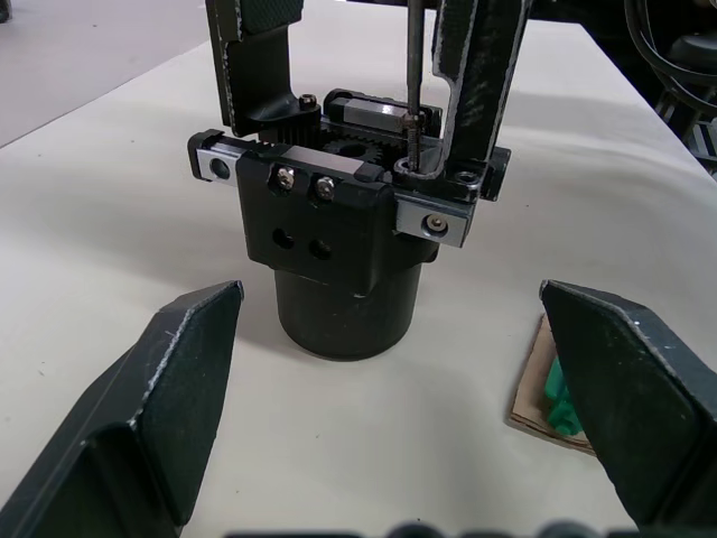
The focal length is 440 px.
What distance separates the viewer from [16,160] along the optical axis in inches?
8.78

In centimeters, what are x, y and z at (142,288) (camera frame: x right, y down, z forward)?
(-7.7, 0.8, 15.7)

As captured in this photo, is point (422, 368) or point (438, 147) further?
point (422, 368)

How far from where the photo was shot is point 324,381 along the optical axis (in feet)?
0.437

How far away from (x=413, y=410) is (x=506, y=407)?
2.8cm

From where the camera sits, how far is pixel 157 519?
6.6cm

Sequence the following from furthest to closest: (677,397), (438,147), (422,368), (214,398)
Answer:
(422,368) > (438,147) > (214,398) > (677,397)

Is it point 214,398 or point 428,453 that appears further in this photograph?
point 428,453

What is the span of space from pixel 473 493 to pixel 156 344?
0.085 meters

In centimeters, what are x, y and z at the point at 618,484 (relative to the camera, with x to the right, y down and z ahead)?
(4.3, 3.6, 7.2)

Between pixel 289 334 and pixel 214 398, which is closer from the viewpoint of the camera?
pixel 214 398

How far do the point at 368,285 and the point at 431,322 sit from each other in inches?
2.14

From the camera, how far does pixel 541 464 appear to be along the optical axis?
0.116 metres

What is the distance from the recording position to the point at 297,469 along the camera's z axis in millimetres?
111

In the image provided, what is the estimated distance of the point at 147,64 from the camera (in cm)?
34.9

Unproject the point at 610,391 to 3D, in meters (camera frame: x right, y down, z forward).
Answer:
(0.043, 0.022, 0.074)

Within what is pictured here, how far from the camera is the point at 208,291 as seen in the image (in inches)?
3.75

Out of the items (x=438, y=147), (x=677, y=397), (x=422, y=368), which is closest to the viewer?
(x=677, y=397)

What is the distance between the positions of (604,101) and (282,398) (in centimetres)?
33.5

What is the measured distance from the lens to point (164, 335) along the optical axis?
71 mm

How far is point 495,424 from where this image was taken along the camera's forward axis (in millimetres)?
124

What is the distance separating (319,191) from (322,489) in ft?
0.237

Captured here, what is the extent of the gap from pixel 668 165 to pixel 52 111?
37.3 centimetres
